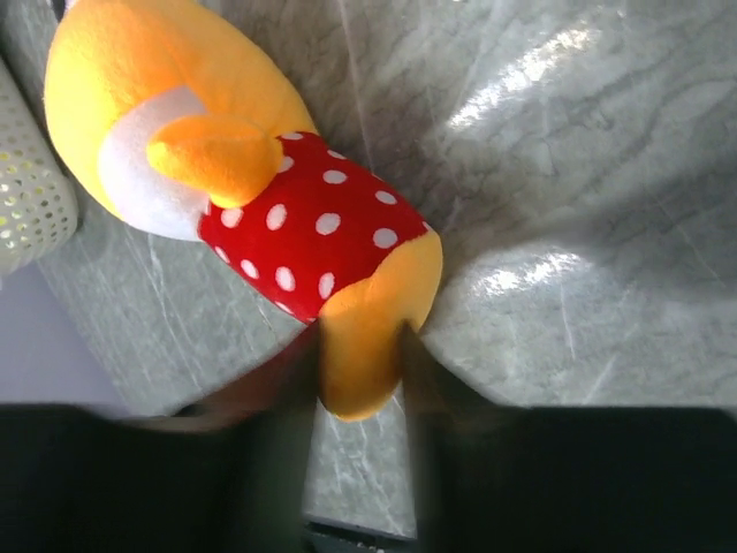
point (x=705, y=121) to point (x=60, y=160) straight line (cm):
48
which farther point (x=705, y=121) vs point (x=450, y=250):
point (x=450, y=250)
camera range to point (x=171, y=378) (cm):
48
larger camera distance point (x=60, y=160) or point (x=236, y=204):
point (x=60, y=160)
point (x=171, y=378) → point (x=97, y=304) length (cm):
15
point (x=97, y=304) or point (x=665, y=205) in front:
point (x=665, y=205)
